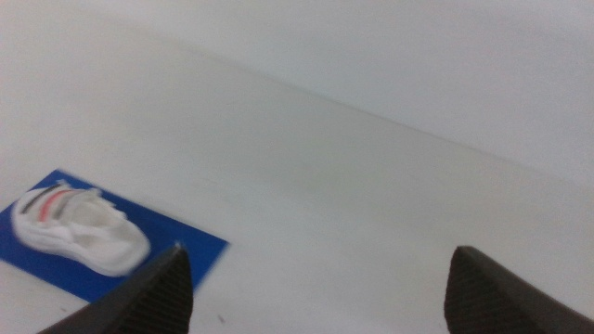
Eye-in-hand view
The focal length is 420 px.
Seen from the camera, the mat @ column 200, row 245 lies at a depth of 38.6 cm.
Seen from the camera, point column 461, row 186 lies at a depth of 50.0 cm.
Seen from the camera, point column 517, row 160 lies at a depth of 54.4 cm.
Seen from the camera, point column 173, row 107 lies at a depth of 52.2 cm.
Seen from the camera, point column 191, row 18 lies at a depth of 59.0 cm.
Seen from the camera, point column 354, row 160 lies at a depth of 50.5 cm.
